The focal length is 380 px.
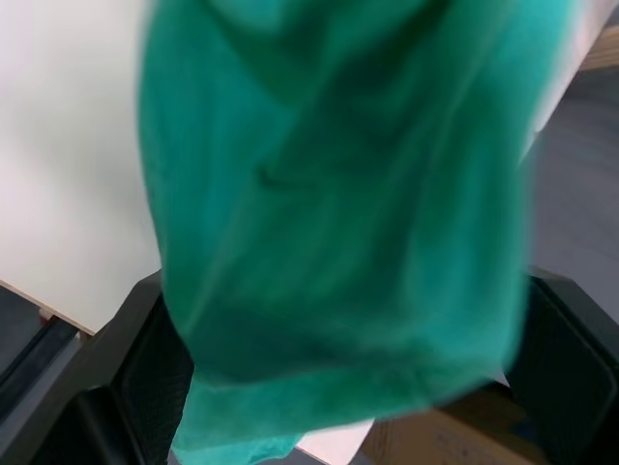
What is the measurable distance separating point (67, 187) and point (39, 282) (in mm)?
50

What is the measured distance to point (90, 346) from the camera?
66 mm

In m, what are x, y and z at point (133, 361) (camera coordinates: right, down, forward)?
(-0.028, 0.021, 0.063)

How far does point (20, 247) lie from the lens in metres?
0.184

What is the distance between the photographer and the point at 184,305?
7.5 cm

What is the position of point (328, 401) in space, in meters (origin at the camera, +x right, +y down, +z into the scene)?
(0.005, 0.036, 0.080)

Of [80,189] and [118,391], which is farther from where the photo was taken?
[80,189]

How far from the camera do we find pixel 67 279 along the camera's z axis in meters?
0.197

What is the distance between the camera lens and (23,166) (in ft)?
0.590

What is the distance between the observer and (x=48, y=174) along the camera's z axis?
18.6 centimetres

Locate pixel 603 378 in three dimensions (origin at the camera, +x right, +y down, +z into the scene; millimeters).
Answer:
(50, 24, 63)

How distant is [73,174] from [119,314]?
154 millimetres

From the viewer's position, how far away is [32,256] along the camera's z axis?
18.7 cm

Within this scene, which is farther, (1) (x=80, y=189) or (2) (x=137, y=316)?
(1) (x=80, y=189)

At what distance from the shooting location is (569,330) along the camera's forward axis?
2.71 inches

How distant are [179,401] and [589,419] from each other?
0.077m

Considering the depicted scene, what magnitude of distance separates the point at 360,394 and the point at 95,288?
0.180 meters

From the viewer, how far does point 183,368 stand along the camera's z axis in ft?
0.251

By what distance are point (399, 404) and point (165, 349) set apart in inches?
1.83

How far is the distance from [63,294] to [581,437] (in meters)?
0.218
